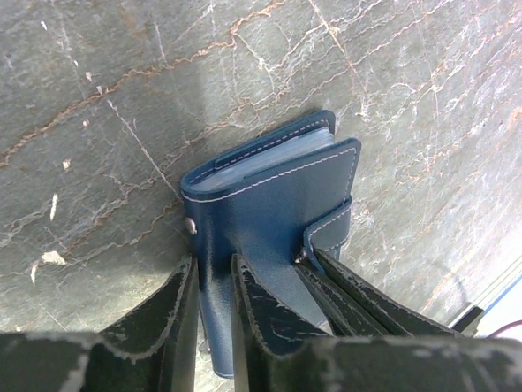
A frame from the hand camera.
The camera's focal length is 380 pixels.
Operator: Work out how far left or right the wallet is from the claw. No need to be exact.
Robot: right by 20 millimeters
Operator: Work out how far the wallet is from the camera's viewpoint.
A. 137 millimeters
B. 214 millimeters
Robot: A
